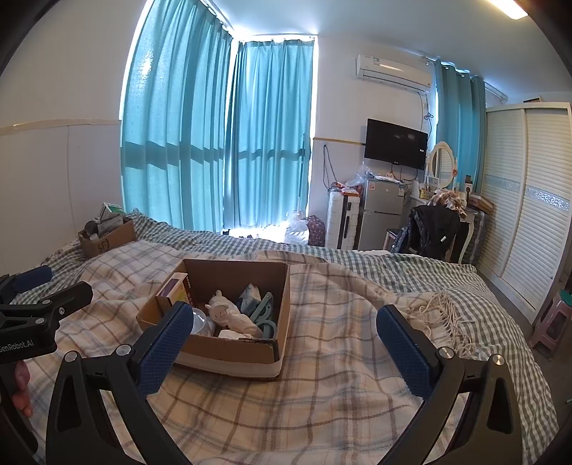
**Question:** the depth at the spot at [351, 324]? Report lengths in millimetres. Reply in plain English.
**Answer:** The z-distance from the camera to the spot at [351, 324] is 379 mm.

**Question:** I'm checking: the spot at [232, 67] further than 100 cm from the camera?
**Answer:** Yep

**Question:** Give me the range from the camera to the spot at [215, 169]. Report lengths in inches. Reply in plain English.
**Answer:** The camera is separated from the spot at [215, 169] by 80.3 in.

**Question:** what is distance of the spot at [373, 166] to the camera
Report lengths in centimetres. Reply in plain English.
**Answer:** From where the picture was taken, the spot at [373, 166] is about 213.5 cm away.

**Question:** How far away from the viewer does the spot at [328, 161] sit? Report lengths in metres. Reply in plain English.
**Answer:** In camera coordinates, the spot at [328, 161] has a depth of 2.237 m.

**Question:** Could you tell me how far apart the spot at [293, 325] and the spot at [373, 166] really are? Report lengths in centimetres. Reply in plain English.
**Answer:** The spot at [293, 325] and the spot at [373, 166] are 217.9 cm apart.

